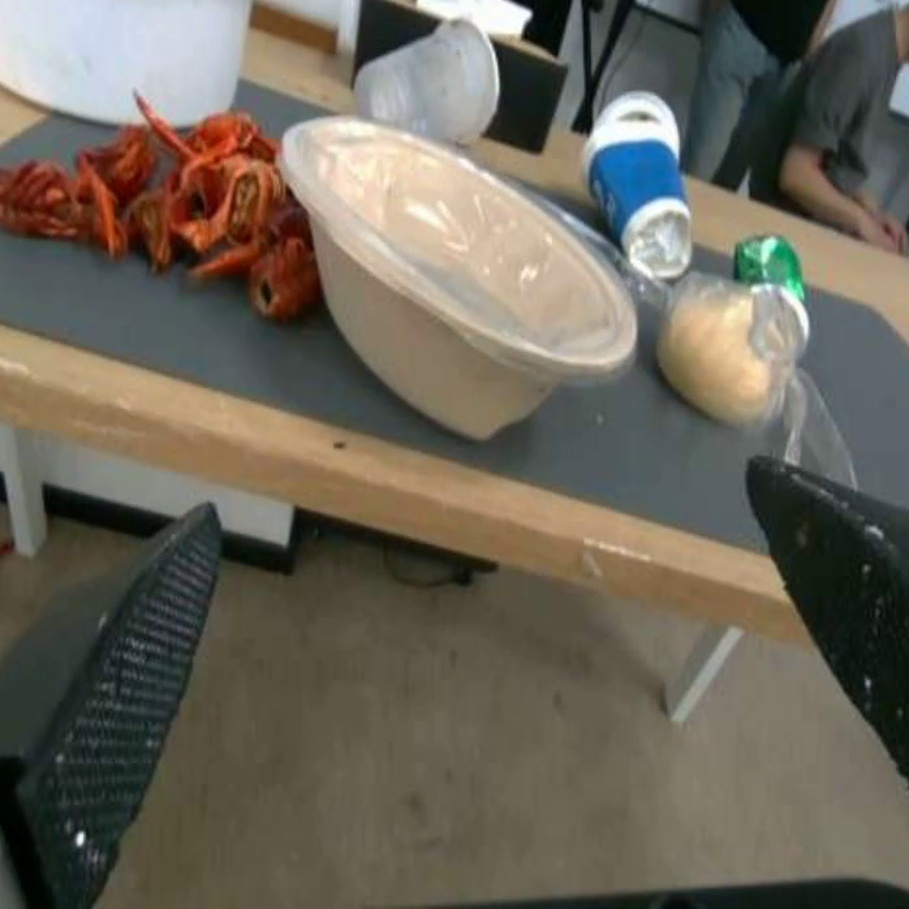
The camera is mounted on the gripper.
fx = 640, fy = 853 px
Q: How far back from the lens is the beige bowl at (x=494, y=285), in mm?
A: 353 millimeters
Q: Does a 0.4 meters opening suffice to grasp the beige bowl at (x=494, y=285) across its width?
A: yes
